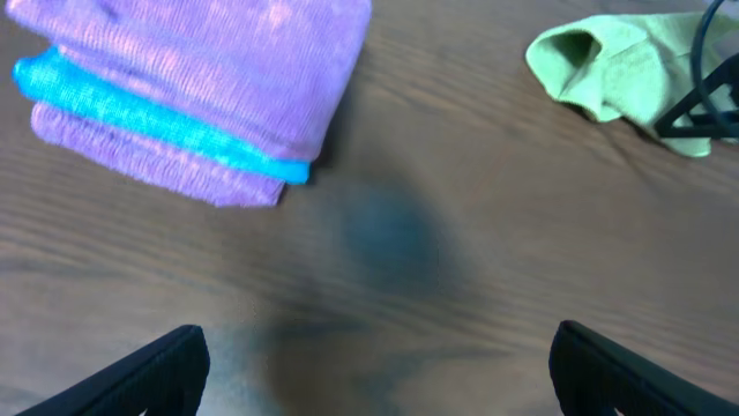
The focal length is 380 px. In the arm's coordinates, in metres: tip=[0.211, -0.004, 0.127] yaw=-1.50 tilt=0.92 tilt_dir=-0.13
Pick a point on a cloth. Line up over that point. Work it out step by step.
Cloth: pixel (52, 81)
Spot straight below the gripper: (310, 364)
Error right in the picture ≈ -0.147 m
Error up in the picture ≈ 0.129 m
Picture right, in the arm's axes = (cos(yaw), sin(yaw)) = (cos(-1.50), sin(-1.50)) = (0.071, -0.997)
Picture up, in the arm's axes = (-sin(yaw), cos(yaw)) = (0.997, 0.071)
Move = error right × picture right + error up × picture up = -0.147 × (0.071, -0.997) + 0.129 × (0.997, 0.071) = (0.118, 0.156) m
New position = tip + move = (0.211, -0.004) + (0.118, 0.156) = (0.329, 0.152) m
Distance to move = √(0.118² + 0.156²) = 0.196 m
Lined up before moving (within 0.02 m)? 0.196 ≥ 0.02, so no
